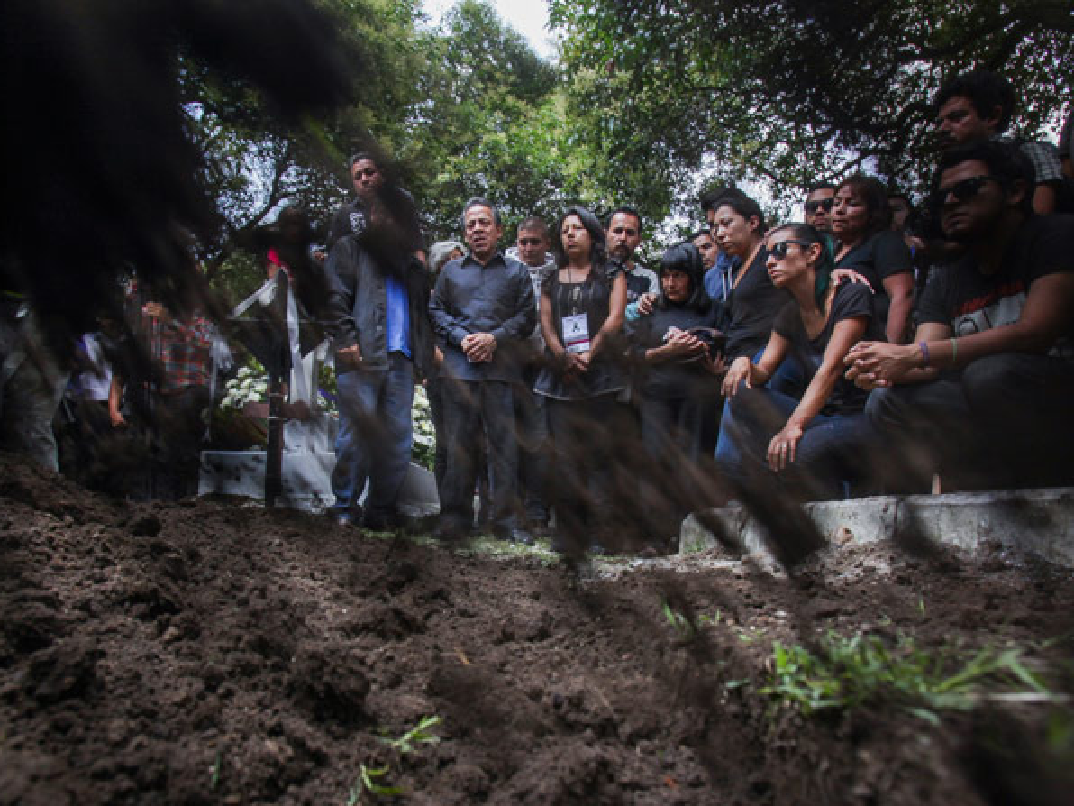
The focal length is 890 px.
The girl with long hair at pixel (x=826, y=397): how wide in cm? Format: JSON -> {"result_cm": 54}
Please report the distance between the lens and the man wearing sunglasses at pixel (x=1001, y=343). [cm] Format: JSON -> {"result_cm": 263}
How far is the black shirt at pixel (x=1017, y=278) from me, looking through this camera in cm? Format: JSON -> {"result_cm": 270}
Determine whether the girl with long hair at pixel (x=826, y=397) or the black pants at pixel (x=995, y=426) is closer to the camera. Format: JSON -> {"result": "black pants"}
